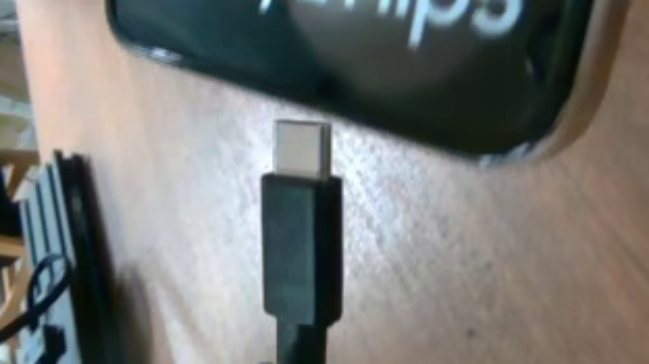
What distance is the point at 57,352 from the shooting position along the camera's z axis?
1.241 feet

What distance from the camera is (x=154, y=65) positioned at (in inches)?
16.05

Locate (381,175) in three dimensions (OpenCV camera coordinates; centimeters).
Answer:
(2.2, -0.3, 26.0)

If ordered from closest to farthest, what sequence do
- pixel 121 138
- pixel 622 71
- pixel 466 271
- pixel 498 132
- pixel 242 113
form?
1. pixel 498 132
2. pixel 622 71
3. pixel 466 271
4. pixel 242 113
5. pixel 121 138

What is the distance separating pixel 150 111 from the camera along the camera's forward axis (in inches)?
15.75

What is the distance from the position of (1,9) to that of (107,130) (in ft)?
6.172

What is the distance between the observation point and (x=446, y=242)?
0.766 feet

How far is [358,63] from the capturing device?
0.072 m

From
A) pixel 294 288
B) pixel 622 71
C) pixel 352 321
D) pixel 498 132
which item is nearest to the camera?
pixel 498 132

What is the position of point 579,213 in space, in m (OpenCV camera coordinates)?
(0.075, 0.009, 0.202)

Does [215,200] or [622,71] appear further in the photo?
[215,200]

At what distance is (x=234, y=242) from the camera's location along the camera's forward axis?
12.64 inches

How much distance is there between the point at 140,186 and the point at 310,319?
327 millimetres

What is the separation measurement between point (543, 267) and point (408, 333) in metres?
0.056

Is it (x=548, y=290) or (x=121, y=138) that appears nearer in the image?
(x=548, y=290)

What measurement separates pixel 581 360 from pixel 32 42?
53.0 centimetres

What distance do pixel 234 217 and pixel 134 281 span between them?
96mm

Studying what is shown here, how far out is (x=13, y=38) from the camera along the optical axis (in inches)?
81.18

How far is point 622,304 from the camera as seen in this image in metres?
0.188

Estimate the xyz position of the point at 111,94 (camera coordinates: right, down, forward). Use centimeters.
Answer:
(-14.2, -5.8, 44.4)

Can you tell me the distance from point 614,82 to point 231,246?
0.188m

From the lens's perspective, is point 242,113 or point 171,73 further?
point 171,73

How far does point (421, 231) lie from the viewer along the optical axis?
24.2cm
